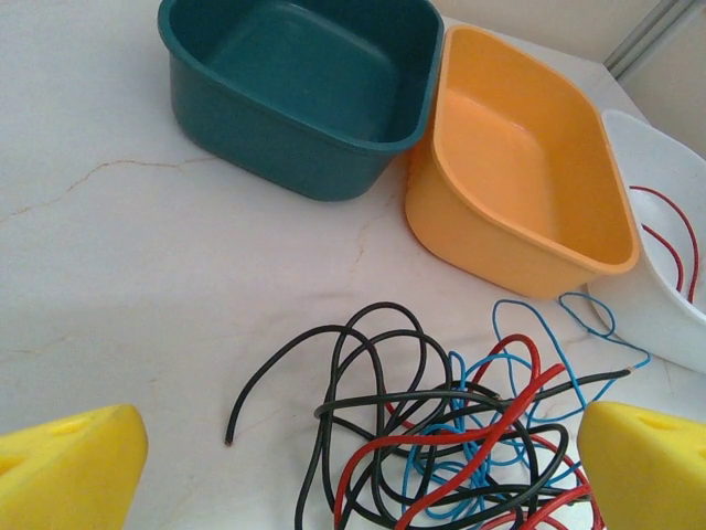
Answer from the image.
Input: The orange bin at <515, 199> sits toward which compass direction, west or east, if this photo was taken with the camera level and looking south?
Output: west
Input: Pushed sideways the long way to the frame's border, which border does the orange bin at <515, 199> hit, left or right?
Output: left
